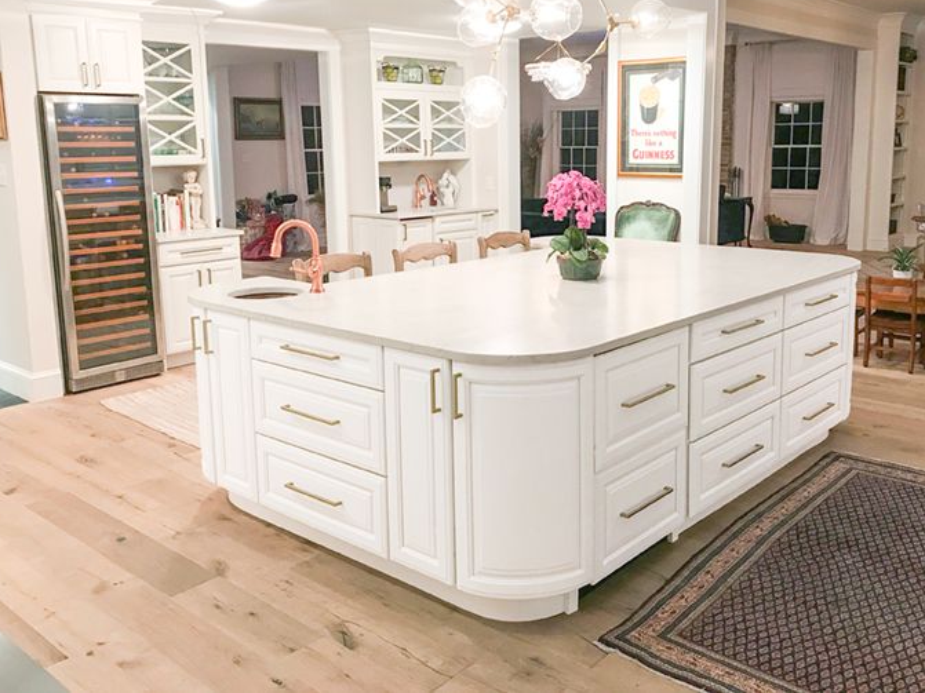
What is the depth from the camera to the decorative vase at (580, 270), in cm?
368.2
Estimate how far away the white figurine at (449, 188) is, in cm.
834.4
